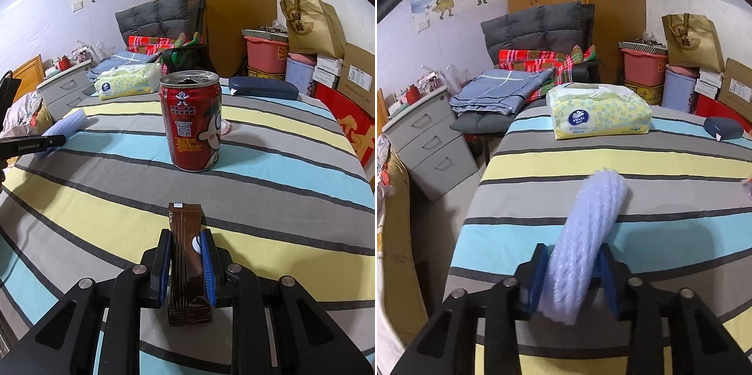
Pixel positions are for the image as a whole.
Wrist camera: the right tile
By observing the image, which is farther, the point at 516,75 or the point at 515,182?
the point at 516,75

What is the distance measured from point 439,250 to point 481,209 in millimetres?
780

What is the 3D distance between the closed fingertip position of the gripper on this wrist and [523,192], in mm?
74

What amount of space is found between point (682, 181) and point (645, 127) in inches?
3.82

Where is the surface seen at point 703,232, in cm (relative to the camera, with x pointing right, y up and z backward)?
(12.3, -3.8, -11.9)

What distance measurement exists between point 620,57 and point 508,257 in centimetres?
107.5

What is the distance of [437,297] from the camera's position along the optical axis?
50.8cm

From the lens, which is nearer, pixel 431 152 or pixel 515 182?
pixel 515 182

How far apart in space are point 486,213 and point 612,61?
987 mm

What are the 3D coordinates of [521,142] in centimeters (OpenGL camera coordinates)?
(-5.9, 6.1, -23.1)

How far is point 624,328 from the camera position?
0.080m

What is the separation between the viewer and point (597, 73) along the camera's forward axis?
2.061ft

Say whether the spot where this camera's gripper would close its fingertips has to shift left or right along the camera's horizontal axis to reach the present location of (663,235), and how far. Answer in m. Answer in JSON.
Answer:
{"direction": "right", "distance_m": 0.073}

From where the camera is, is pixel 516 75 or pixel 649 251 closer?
pixel 649 251

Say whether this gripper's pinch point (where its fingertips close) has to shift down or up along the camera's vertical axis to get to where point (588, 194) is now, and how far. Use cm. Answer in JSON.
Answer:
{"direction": "up", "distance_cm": 4.1}

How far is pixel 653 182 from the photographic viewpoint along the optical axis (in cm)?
16.5

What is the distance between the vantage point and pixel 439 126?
0.691 m

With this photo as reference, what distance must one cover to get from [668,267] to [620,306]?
69mm

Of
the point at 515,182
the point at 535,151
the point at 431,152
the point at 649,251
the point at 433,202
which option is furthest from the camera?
the point at 433,202

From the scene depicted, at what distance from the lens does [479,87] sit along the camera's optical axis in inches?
21.19

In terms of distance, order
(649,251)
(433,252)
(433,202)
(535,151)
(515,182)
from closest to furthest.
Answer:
(649,251)
(515,182)
(535,151)
(433,252)
(433,202)

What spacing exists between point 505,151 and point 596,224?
0.167 m

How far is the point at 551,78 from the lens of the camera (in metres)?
0.493

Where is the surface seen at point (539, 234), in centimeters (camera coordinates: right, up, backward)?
(-2.0, -3.7, -13.5)

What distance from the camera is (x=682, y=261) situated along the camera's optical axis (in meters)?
0.106

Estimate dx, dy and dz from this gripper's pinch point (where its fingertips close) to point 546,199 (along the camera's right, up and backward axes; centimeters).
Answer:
(-2.3, 3.5, -3.2)

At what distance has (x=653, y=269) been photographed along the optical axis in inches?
4.16
